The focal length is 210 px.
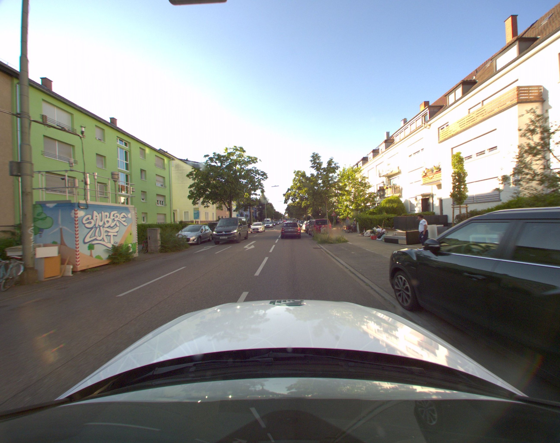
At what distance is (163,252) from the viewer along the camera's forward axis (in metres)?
11.8

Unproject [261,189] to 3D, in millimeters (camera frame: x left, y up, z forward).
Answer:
(2889, 3878, 26874)

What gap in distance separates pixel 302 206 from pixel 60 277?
29861 millimetres

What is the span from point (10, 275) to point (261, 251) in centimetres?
798

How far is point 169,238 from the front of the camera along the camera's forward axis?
470 inches

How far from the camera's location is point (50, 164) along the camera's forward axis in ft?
53.7

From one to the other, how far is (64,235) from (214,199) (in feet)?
59.5

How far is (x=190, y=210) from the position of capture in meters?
41.7

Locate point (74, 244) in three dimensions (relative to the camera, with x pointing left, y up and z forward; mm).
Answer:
(7106, -814, 7118)

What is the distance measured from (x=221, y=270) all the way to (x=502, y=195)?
54.5 ft

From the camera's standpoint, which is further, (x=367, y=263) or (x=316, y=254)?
(x=316, y=254)

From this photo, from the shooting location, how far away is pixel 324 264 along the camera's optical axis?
24.3ft

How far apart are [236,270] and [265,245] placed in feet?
21.0

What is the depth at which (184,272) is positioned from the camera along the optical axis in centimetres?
643

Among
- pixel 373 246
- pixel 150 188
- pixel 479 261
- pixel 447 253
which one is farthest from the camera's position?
pixel 150 188

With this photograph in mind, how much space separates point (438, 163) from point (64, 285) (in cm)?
2394

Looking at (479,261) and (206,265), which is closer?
(479,261)

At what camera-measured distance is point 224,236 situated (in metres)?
15.4

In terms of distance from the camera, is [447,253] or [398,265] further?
[398,265]

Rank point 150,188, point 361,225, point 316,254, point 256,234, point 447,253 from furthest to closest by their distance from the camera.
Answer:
point 150,188 > point 256,234 > point 361,225 > point 316,254 > point 447,253

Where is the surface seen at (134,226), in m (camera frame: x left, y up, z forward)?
(6.92, -0.27, 9.74)

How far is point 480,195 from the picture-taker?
1420 cm

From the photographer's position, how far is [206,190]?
91.4ft
